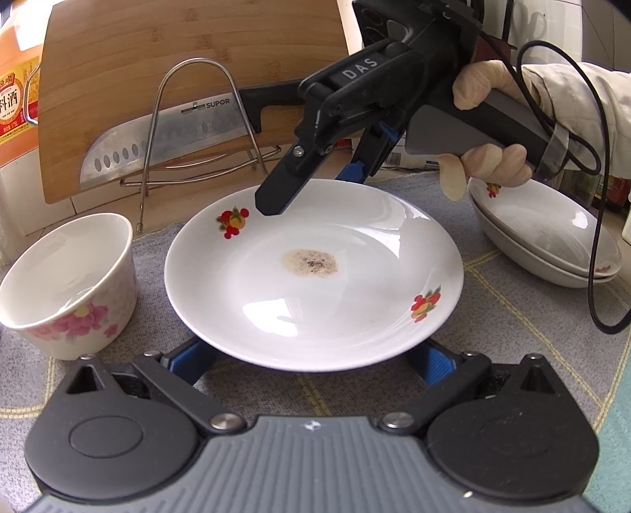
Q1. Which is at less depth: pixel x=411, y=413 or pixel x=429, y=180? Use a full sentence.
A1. Measured from the camera, the closer of pixel x=411, y=413 and pixel x=429, y=180 is pixel x=411, y=413.

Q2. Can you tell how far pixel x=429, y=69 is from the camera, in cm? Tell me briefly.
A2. Measured from the camera, pixel x=429, y=69 is 12.0 cm away.

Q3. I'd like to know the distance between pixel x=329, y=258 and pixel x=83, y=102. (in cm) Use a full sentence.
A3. The real-world distance between pixel x=329, y=258 and pixel x=83, y=102 is approximately 28.1 cm.

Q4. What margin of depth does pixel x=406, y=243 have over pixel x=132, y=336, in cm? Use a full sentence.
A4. The depth of pixel x=406, y=243 exceeds that of pixel x=132, y=336 by 3.4 cm.

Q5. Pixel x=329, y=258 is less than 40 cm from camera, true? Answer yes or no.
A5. yes

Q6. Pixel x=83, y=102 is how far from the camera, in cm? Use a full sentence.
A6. As far as I can tell, pixel x=83, y=102 is 18.7 cm from the camera.

